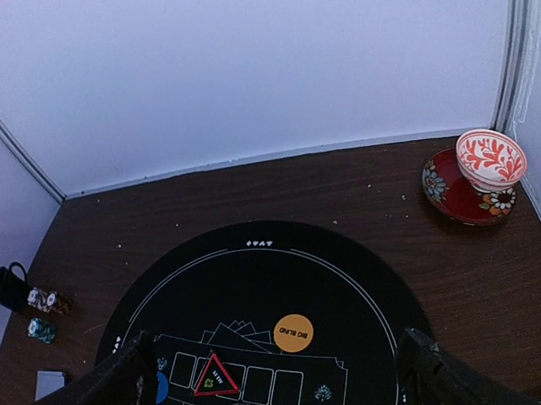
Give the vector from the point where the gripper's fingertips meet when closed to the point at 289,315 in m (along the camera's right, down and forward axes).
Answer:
(0.017, 0.089, 0.247)

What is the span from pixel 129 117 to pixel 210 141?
17.9 cm

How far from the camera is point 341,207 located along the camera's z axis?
1.403 ft

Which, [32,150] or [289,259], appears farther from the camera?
[32,150]

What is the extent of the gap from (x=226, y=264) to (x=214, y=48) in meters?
0.340

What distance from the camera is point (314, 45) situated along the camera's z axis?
0.394m

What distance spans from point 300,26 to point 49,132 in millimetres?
639

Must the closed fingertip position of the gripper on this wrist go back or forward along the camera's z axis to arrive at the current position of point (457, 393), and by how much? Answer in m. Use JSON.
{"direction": "back", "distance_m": 0.039}

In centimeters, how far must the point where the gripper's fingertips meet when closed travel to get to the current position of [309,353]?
24.6

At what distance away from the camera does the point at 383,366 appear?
0.266 metres

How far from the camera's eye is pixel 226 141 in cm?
55.3

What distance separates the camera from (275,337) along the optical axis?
32.3 cm

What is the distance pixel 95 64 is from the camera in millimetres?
424

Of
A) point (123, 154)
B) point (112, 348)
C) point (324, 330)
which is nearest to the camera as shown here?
point (324, 330)

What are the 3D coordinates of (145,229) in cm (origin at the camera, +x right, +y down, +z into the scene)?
(-25.1, 5.6, 51.9)

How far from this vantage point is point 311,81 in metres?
0.442

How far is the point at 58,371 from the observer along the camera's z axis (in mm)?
348

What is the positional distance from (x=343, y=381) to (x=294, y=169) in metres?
0.356

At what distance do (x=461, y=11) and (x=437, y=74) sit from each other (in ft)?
0.397

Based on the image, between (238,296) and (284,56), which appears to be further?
(284,56)

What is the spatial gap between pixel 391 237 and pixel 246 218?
0.750ft

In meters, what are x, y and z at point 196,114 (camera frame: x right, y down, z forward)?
(-0.147, -0.162, 0.509)

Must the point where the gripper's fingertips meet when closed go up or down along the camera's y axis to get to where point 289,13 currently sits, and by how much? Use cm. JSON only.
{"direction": "up", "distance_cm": 32.8}

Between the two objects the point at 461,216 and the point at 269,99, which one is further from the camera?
the point at 269,99

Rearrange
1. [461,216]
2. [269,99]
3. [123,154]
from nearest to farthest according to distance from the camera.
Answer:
[461,216] < [269,99] < [123,154]

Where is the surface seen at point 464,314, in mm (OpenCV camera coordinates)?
(226, 136, 272)

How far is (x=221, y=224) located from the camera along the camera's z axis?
473 millimetres
